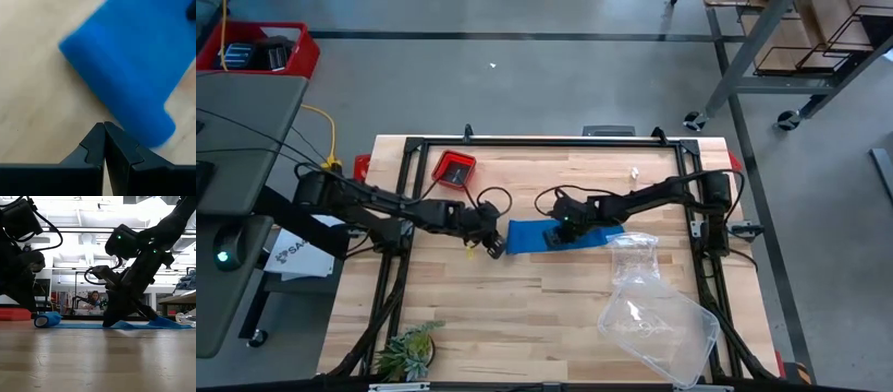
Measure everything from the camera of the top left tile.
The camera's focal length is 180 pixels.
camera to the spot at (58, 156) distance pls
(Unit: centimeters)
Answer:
13.0 centimeters
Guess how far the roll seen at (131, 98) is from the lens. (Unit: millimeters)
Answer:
127 millimeters
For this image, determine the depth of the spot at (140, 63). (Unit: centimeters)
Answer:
14.6 centimeters
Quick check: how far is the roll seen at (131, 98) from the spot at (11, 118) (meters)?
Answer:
0.087 meters
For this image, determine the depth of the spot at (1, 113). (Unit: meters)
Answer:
0.121 meters
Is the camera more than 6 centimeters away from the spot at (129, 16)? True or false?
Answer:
true
